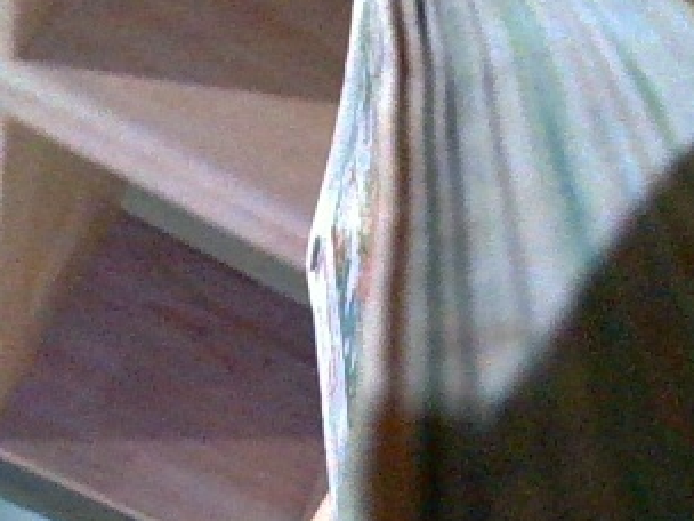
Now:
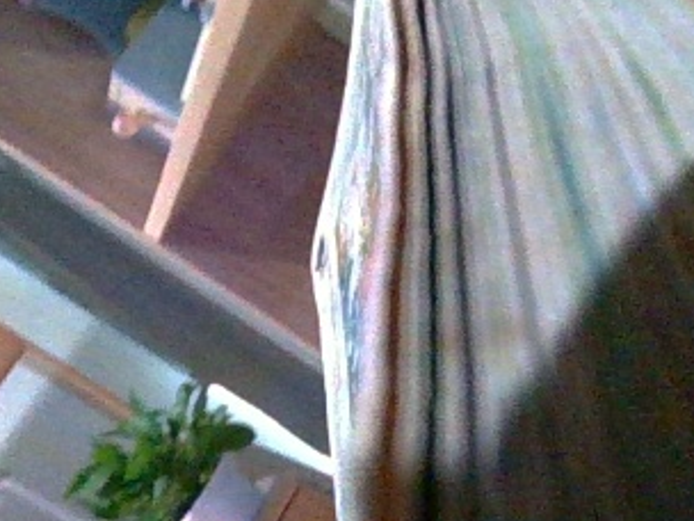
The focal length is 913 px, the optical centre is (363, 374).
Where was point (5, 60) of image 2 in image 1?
out of view
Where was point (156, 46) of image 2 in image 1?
out of view
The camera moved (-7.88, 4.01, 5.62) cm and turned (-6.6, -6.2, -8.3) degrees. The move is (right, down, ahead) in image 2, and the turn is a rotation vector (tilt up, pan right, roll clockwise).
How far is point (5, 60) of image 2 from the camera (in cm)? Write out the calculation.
In image 1: out of view, so can't triangulate
Depth by eye ≈ 86.8 cm
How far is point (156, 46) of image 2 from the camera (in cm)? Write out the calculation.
In image 1: out of view, so can't triangulate
Depth by eye ≈ 79.3 cm
